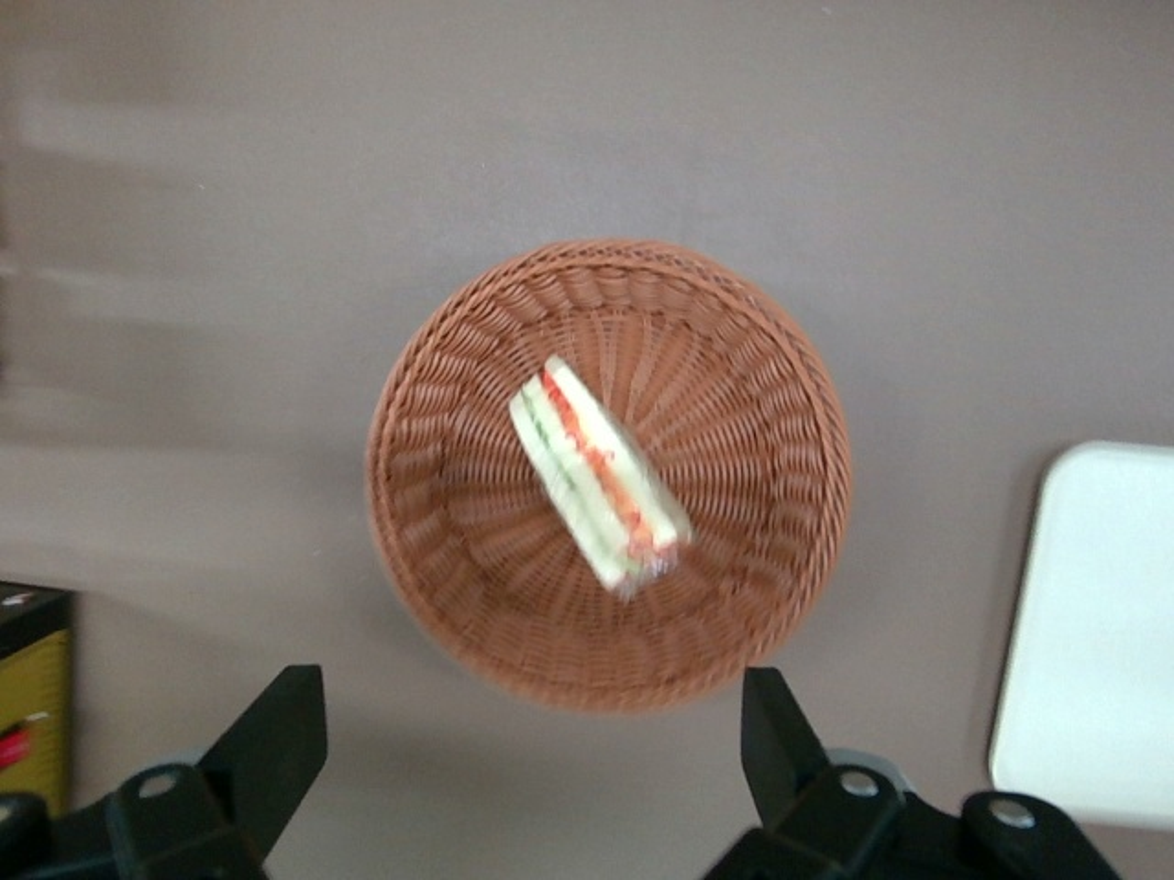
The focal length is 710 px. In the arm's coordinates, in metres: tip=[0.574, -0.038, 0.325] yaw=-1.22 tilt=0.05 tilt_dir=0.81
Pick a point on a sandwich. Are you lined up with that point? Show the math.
Sandwich: at (597, 477)
Going straight down, the gripper lands at: (577, 498)
Gap right in the image: about 0.010 m
Gap up in the image: about 0.011 m
Image right, in the arm's axes = (cos(yaw), sin(yaw)) = (cos(-1.22), sin(-1.22)) = (0.344, -0.939)
Image up, in the arm's axes = (-sin(yaw), cos(yaw)) = (0.939, 0.344)
Move = gap right * image right + gap up * image up = 0.010 * (0.344, -0.939) + 0.011 * (0.939, 0.344) = (0.014, -0.006) m
Target = tip + move = (0.574, -0.038) + (0.014, -0.006) = (0.588, -0.044) m
Length of the move = sqrt(0.014^2 + (-0.006)^2) = 0.015 m
Lined up (within 0.02 m)? 0.015 < 0.02, so yes
